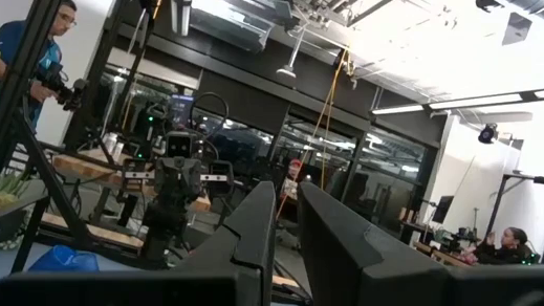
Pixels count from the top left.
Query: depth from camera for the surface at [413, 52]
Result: 3.77 meters
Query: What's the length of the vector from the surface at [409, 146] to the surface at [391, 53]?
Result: 1.26 meters
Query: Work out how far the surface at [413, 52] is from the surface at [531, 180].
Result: 1.99 meters
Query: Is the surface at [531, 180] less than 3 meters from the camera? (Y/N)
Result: N
